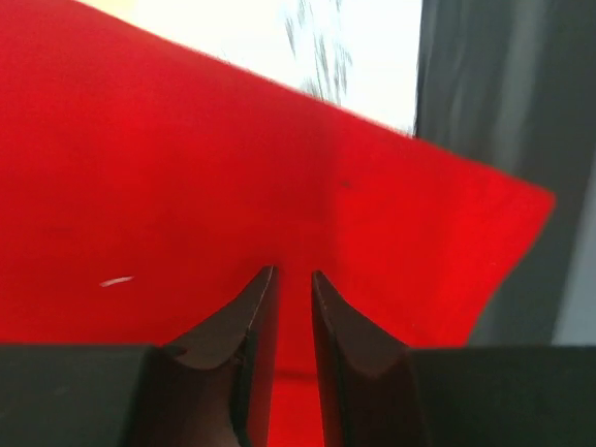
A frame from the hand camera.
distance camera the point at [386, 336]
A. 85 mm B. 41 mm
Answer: A
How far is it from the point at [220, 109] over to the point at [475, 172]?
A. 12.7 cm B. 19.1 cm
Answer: A
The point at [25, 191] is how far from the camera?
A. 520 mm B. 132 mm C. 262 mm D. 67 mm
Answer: B
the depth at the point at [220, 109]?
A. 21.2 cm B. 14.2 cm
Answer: B
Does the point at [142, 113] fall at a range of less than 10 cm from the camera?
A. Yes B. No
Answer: B
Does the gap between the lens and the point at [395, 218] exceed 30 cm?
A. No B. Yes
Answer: A
